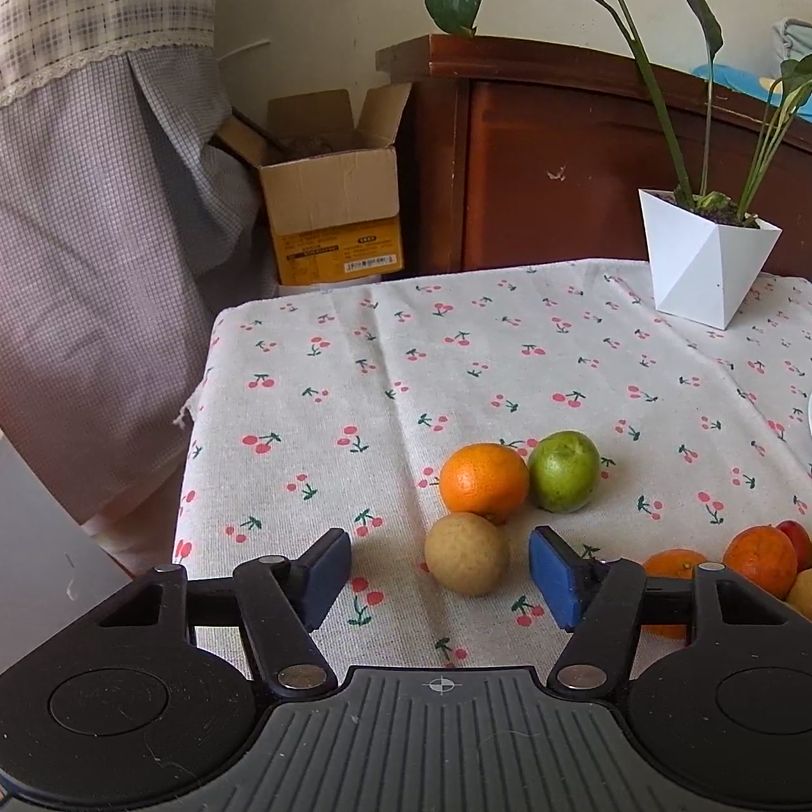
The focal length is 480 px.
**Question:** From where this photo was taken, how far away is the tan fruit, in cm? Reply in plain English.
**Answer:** The depth at the tan fruit is 14.4 cm.

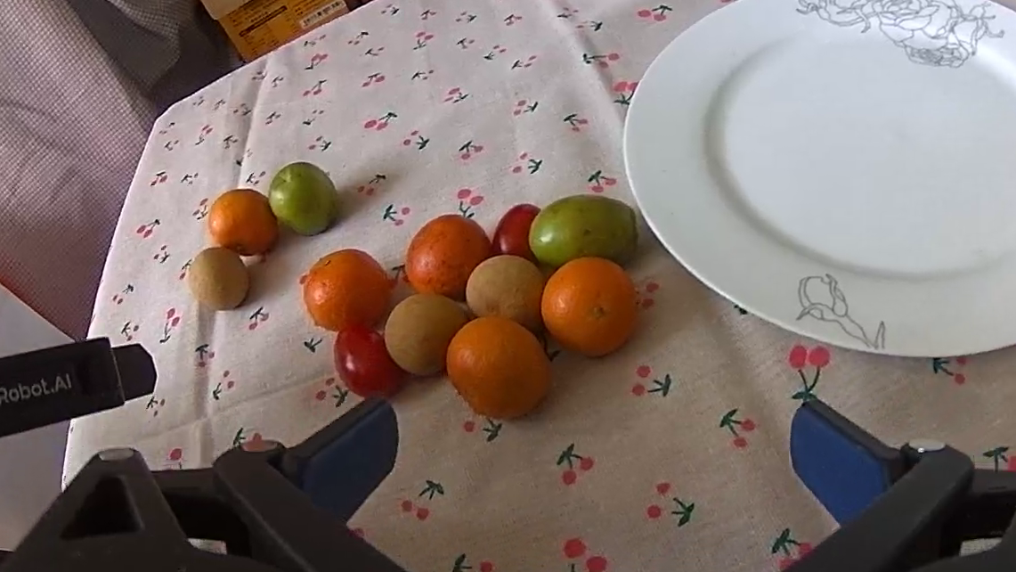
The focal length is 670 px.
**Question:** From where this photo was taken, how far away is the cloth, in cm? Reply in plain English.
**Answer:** The depth at the cloth is 17.5 cm.

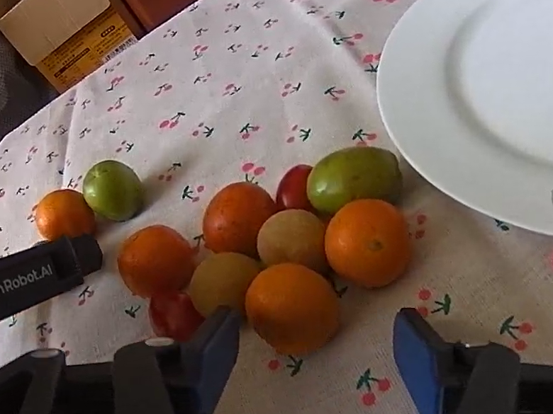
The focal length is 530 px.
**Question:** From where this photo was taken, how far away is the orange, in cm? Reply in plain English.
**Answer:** The depth at the orange is 16.1 cm.

